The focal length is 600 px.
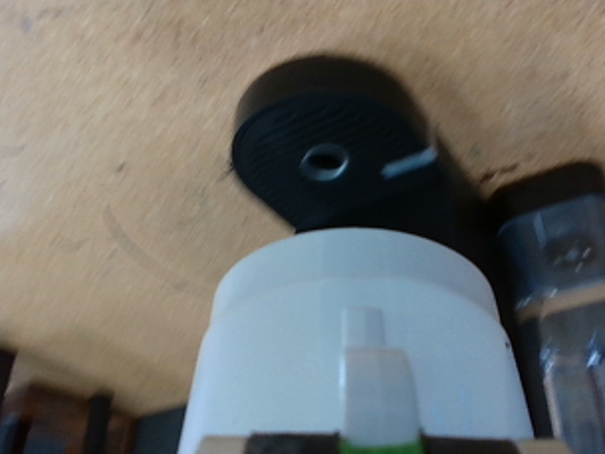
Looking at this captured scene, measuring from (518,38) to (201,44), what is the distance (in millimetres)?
174

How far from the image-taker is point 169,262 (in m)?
0.534

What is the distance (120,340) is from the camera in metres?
0.668

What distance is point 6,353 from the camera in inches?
27.20

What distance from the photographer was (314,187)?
0.393 metres

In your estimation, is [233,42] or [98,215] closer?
[233,42]

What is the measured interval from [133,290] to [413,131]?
340 millimetres

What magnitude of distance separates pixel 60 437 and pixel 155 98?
0.733 meters

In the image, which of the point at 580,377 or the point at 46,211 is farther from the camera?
the point at 46,211

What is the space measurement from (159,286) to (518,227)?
32.7 cm

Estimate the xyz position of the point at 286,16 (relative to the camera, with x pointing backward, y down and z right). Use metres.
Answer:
(-0.323, -0.112, -0.008)

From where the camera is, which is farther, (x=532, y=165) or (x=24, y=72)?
(x=532, y=165)

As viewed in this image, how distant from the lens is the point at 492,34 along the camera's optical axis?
0.327 metres

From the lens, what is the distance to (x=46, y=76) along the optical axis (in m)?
0.365

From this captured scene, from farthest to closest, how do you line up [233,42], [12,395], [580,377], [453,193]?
[12,395] > [453,193] > [233,42] > [580,377]

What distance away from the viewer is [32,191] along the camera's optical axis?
0.457 meters

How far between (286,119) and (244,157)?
0.042 m

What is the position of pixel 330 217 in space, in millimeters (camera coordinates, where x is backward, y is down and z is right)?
(-418, -7, 19)

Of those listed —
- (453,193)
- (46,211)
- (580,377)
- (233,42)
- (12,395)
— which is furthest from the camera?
(12,395)

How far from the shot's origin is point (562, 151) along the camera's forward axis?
1.316 feet

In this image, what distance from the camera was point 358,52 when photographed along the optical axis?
34.0 cm

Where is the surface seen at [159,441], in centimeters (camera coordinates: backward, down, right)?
(-82.9, 28.9, -19.3)

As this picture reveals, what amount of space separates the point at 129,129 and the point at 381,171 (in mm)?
166
